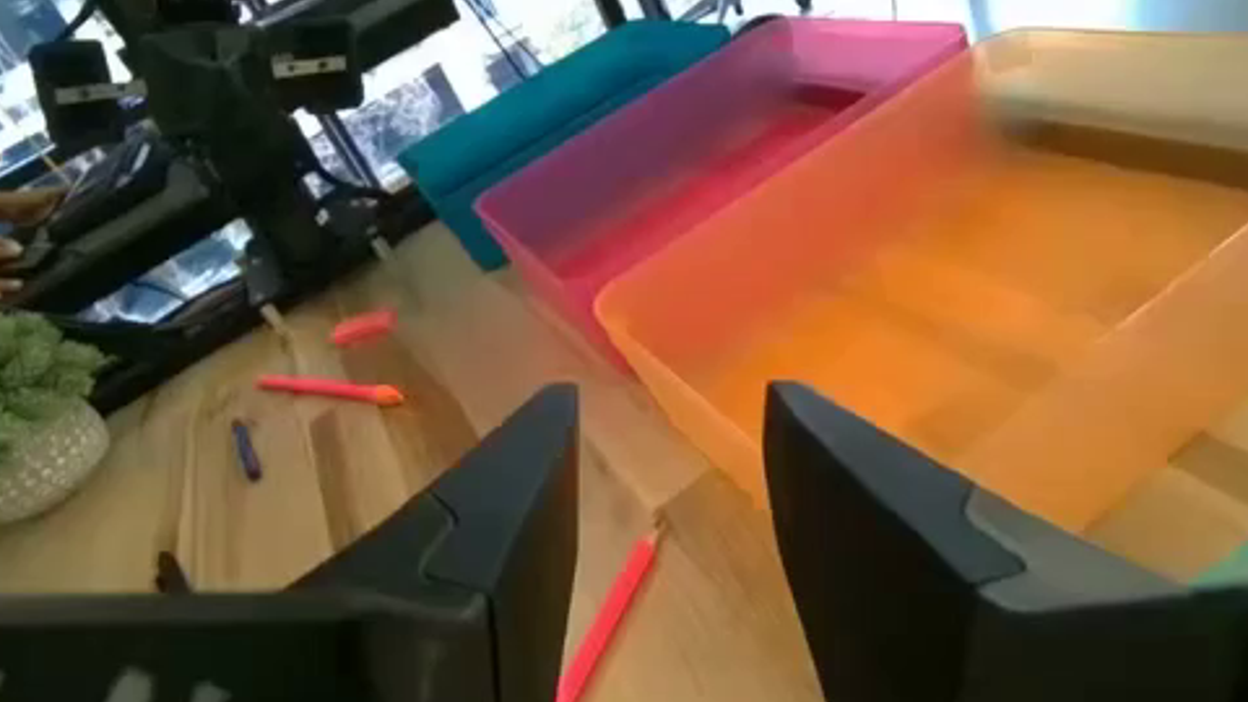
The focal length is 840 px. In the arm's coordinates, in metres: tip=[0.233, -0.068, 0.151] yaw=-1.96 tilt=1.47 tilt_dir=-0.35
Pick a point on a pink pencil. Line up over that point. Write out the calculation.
Pink pencil: at (581, 677)
Spot straight below the gripper: below the picture
Offset right in the picture ≈ -0.091 m
Offset up in the picture ≈ 0.106 m
Picture right, in the arm's axes = (cos(yaw), sin(yaw)) = (cos(-1.96), sin(-1.96)) = (-0.379, -0.925)
Picture up, in the arm's axes = (-sin(yaw), cos(yaw)) = (0.925, -0.379)
Move = offset right · picture right + offset up · picture up = -0.091 · (-0.379, -0.925) + 0.106 · (0.925, -0.379) = (0.133, 0.044) m
Target = tip + move = (0.233, -0.068) + (0.133, 0.044) = (0.366, -0.024) m
Distance to move = √(0.133² + 0.044²) = 0.140 m
Lined up to begin with (within 0.02 m)? 0.140 ≥ 0.02, so no
